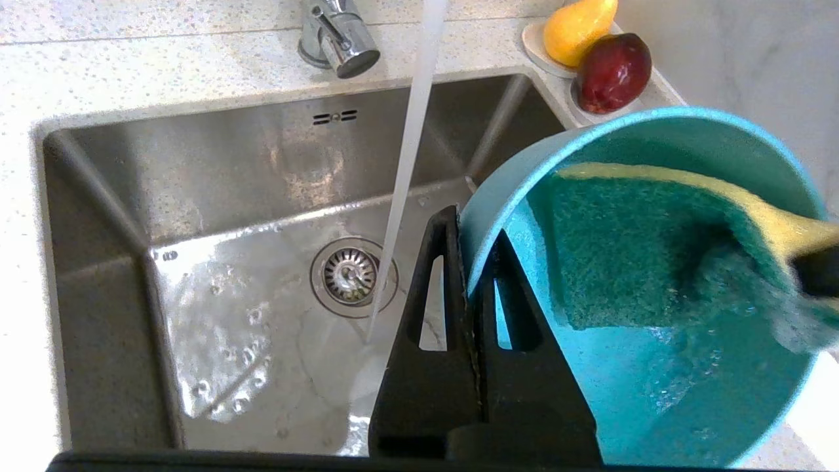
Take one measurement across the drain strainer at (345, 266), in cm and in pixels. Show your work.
Real size ~ 10.9 cm
Endpoints: (342, 315), (347, 237)
Apparent size = sqrt((347 - 342)**2 + (315 - 237)**2) = 78 px
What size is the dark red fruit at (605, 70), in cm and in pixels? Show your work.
Real size ~ 6.9 cm
Endpoints: (583, 59), (643, 89)
Apparent size = sqrt((643 - 583)**2 + (89 - 59)**2) = 67 px
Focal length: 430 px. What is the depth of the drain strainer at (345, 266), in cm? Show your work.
Depth = focal length * real size / apparent size = 430 * 10.9 / 78 = 60.1 cm
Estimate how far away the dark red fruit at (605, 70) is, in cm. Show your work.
Depth = focal length * real size / apparent size = 430 * 6.9 / 67 = 44.3 cm
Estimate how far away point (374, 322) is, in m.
0.559
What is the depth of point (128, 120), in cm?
35.9
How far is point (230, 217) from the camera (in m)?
0.524
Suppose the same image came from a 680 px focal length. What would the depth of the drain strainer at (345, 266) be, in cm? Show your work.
Depth = focal length * real size / apparent size = 680 * 10.9 / 78 = 95.0 cm
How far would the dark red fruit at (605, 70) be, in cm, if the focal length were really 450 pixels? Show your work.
Depth = focal length * real size / apparent size = 450 * 6.9 / 67 = 46.3 cm
